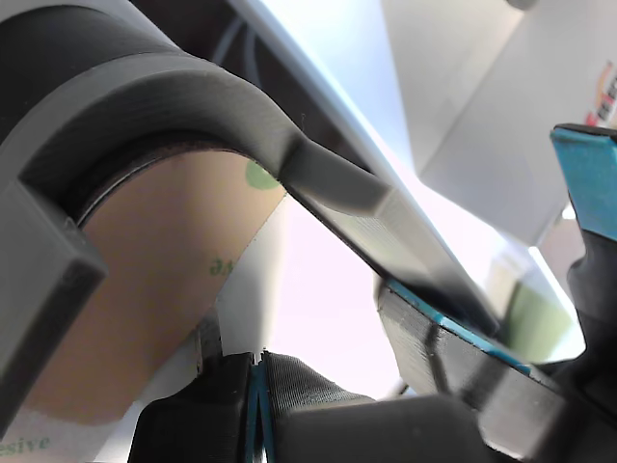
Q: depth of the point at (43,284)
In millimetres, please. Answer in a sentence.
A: The picture puts the point at (43,284) at a depth of 71 mm.
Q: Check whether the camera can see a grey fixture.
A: yes
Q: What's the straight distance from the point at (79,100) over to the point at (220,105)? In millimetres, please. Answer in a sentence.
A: The point at (79,100) and the point at (220,105) sit about 24 mm from each other.
